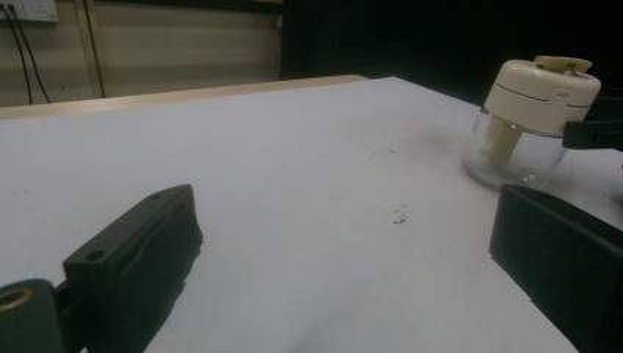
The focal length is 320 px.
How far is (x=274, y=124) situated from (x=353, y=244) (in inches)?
8.19

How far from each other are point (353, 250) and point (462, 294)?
0.072 metres

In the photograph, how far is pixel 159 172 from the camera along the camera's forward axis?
26.6 centimetres

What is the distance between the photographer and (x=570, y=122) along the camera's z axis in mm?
263

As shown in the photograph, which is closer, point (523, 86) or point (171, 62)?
point (523, 86)

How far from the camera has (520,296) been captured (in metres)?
0.202

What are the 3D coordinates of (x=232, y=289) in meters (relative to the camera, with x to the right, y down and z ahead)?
(-0.044, 0.063, 0.178)

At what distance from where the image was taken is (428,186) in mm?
307

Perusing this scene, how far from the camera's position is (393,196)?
28.3cm

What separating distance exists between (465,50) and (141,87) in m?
1.302

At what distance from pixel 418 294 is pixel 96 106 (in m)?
0.416

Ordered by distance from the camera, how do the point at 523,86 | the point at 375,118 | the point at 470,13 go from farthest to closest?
the point at 470,13, the point at 375,118, the point at 523,86

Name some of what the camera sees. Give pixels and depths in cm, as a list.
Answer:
- jar (531, 122): 27.8 cm

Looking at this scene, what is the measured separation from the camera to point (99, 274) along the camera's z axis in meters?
0.057

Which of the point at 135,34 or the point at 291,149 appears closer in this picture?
the point at 291,149

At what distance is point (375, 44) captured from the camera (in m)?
1.113

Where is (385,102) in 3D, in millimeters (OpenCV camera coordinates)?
(122, -123, 525)

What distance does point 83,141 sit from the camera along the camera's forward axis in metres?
0.292
